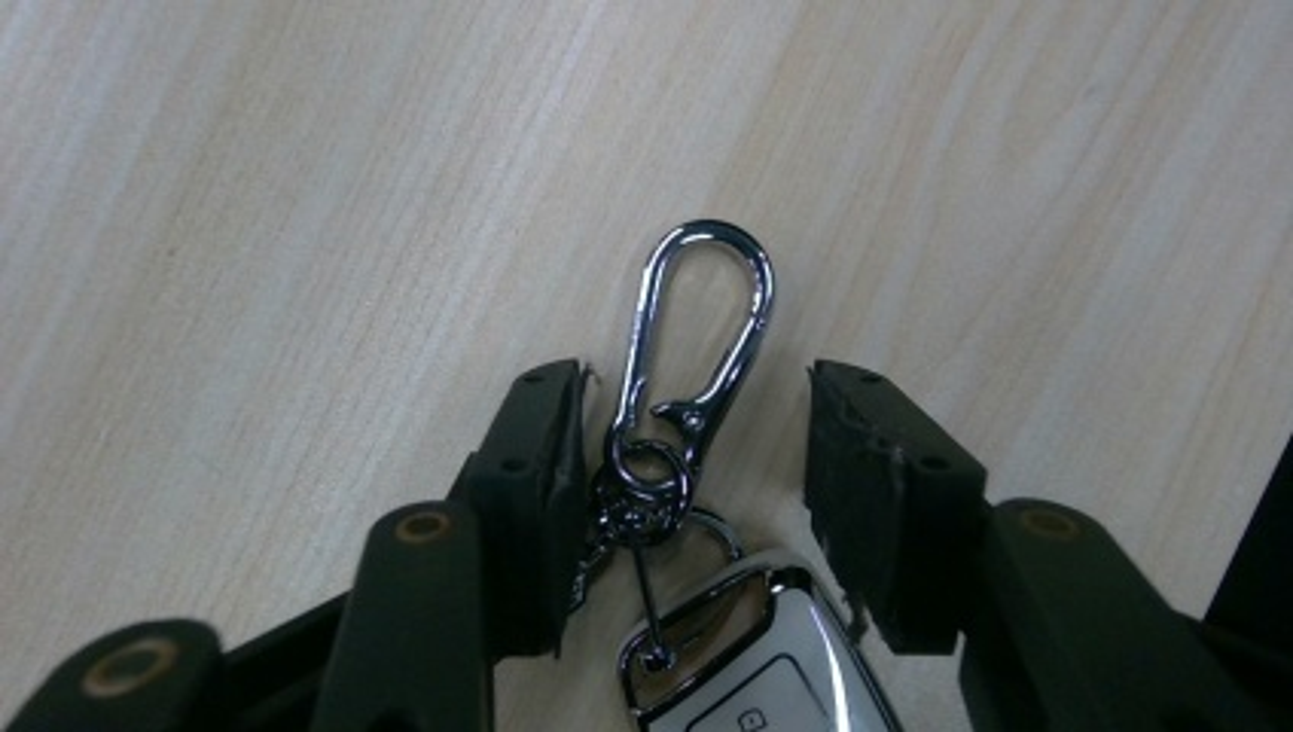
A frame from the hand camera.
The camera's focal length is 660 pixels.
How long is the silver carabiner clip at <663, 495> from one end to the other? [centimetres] about 5.3 cm
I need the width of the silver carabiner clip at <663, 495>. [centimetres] about 1.8 cm
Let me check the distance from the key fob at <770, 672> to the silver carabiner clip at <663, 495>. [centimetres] about 3.1 cm
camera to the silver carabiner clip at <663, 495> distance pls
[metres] about 0.108 m
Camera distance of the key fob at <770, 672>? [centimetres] about 9.8 cm
